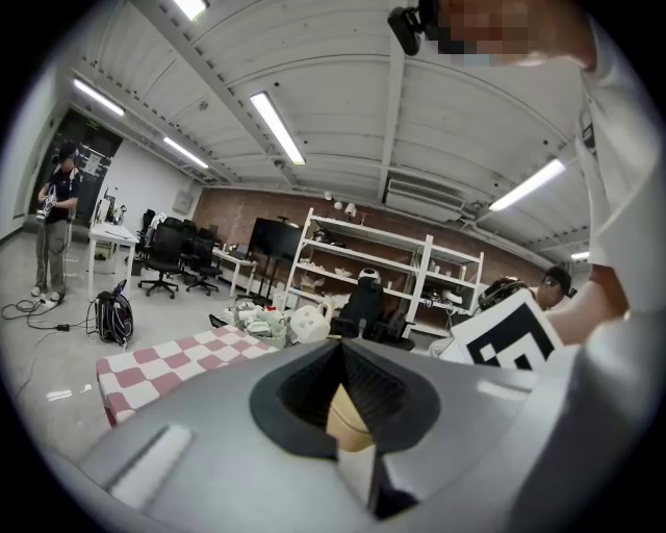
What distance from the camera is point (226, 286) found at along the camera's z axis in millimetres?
3178

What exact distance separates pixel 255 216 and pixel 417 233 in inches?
144.13

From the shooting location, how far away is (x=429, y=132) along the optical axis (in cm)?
132.3

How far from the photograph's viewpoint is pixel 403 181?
2.141 m

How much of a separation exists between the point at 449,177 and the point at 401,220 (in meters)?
1.180

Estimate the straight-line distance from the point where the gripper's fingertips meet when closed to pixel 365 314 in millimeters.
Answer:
1905

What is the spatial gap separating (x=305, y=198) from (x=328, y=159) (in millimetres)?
1262

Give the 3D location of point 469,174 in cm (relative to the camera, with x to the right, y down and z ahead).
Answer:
(188.8, -128.5, 163.4)

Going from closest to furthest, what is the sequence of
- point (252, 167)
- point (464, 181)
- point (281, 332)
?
point (281, 332)
point (464, 181)
point (252, 167)

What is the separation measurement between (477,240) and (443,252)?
1.286 m

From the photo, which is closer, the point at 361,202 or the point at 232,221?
the point at 361,202

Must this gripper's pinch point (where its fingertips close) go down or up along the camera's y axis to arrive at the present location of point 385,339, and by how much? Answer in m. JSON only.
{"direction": "down", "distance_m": 0.841}

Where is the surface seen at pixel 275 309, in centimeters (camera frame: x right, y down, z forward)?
(-97.2, 71.5, 238.0)

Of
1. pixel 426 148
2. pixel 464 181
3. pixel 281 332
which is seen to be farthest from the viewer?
pixel 464 181

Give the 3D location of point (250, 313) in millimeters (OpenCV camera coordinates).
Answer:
(-749, 427, 1246)

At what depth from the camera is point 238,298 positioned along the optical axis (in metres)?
2.717

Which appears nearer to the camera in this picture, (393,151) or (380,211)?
(393,151)

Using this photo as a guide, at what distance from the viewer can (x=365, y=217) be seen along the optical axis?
303.5 centimetres

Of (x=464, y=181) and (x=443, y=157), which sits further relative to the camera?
(x=464, y=181)

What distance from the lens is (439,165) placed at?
174.9 centimetres

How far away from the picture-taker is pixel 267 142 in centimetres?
213.0

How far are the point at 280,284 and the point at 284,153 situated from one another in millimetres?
2536

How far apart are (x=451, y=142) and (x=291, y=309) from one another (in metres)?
3.467

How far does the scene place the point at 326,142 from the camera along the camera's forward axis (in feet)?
6.490

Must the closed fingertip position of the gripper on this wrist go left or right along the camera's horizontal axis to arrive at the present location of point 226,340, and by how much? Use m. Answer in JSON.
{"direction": "left", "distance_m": 0.479}

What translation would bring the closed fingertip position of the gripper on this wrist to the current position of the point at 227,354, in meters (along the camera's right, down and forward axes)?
(-0.421, 0.287, 0.372)

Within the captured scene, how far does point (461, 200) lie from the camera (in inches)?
78.11
